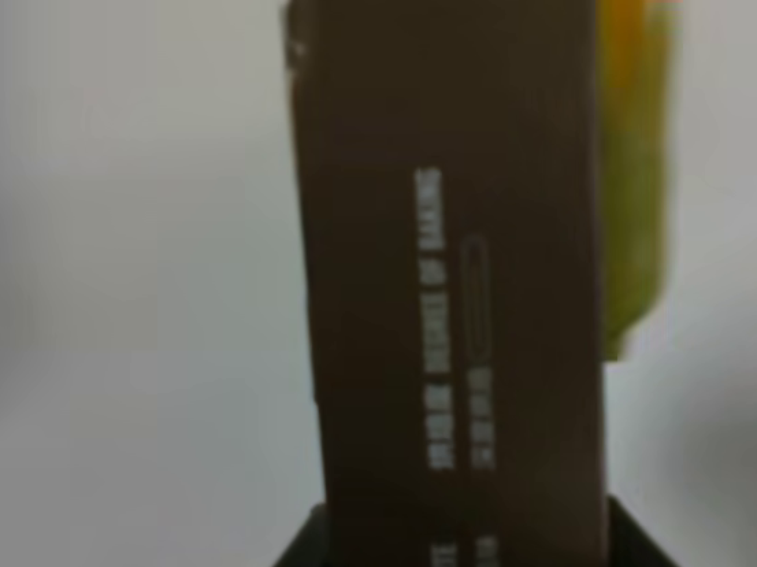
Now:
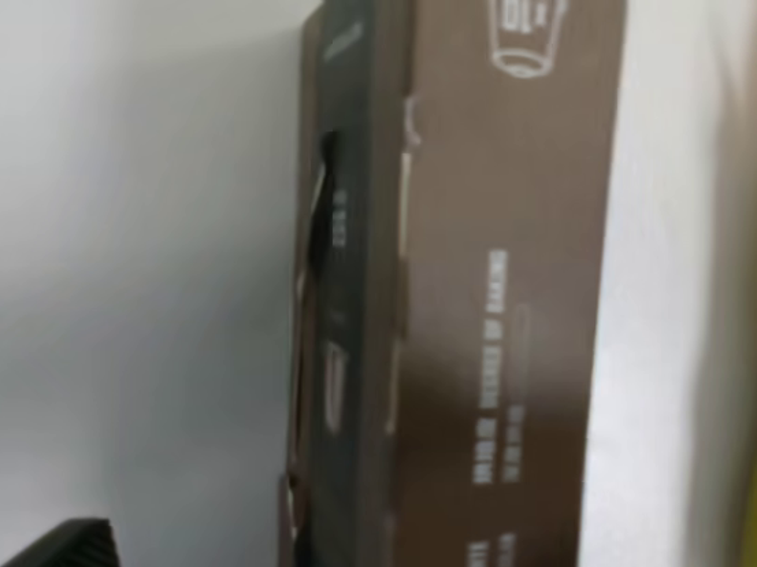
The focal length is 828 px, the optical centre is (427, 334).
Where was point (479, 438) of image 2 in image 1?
moved
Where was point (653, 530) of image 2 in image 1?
hidden
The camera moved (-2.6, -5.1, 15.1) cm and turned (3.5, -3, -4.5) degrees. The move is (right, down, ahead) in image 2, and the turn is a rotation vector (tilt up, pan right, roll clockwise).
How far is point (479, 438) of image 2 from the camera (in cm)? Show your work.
In image 1: it moved, so can't triangulate
Estimated depth ≈ 10.2 cm
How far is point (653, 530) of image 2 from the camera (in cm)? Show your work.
In image 1: hidden, so can't triangulate
Estimated depth ≈ 21.6 cm
